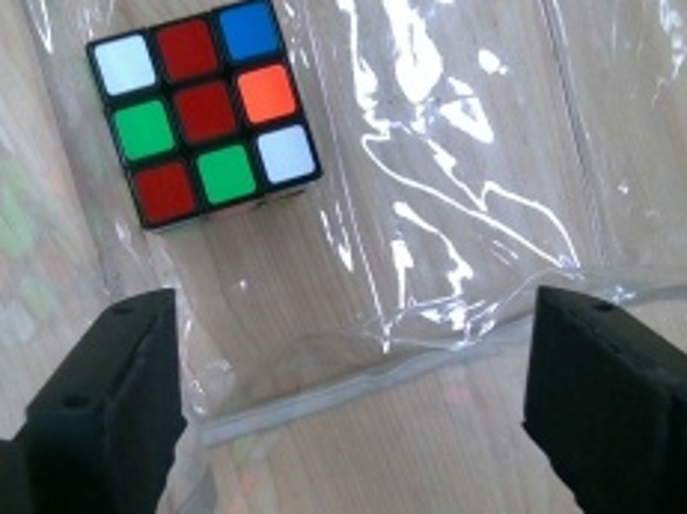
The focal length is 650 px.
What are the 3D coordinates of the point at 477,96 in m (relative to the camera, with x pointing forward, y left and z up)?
(0.263, -0.052, 0.063)

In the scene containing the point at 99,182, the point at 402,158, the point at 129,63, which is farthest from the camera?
the point at 402,158

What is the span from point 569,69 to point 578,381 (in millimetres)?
212

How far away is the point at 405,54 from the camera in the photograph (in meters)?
0.26

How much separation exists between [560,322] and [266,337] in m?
0.17

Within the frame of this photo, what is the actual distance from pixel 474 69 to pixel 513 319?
0.331 ft

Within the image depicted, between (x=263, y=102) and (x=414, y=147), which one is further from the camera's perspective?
(x=414, y=147)

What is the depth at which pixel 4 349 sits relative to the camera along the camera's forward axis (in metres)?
0.23

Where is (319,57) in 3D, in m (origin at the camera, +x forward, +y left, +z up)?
(0.250, 0.009, 0.076)

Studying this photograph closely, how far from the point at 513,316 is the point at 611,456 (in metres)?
0.19

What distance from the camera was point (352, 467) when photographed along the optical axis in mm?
256

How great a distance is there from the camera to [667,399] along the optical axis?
7.2 cm

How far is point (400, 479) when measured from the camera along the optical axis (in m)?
0.26

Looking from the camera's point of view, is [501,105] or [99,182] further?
[501,105]

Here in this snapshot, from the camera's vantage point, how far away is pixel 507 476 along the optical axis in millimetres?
270

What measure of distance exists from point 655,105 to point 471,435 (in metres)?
0.16

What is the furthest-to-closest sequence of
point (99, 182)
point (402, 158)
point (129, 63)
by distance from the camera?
point (402, 158)
point (99, 182)
point (129, 63)

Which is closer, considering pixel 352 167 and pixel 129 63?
pixel 129 63

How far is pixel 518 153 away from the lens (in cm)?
26.7

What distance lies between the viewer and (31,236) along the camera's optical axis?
0.23 metres

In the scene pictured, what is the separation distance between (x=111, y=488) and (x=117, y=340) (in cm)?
2.2

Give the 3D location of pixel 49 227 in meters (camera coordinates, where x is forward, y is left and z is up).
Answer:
(0.231, 0.108, 0.011)

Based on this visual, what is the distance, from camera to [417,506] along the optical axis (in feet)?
0.86
